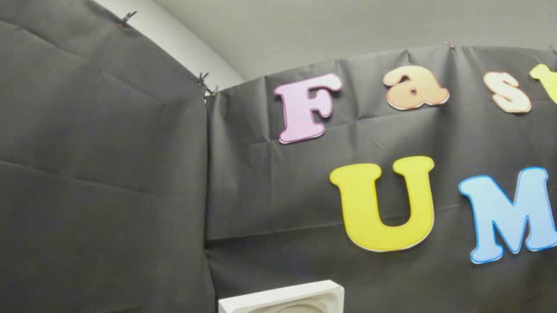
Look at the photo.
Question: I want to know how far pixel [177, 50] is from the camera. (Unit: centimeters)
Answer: about 244.0 cm

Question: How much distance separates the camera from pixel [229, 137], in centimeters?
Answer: about 128.0 cm

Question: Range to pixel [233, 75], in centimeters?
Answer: about 345.9 cm

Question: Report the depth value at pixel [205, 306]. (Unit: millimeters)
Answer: about 910 mm

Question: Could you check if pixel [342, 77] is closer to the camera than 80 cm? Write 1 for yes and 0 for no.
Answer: 0

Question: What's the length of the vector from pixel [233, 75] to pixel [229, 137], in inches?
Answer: about 97.4 in

